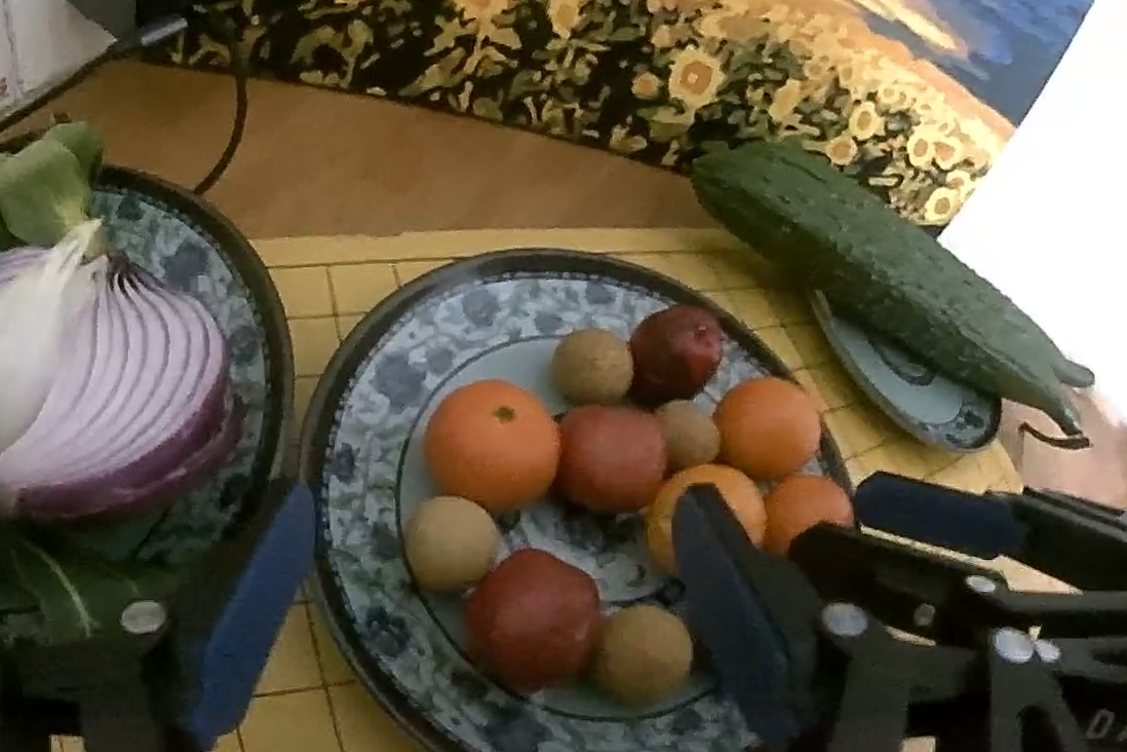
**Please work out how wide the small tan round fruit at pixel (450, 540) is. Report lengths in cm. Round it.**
I'd estimate 2 cm.

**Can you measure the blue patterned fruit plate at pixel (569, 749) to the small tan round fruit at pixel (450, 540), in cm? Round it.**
Around 6 cm.

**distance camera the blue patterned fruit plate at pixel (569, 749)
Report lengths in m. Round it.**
Roughly 0.13 m.

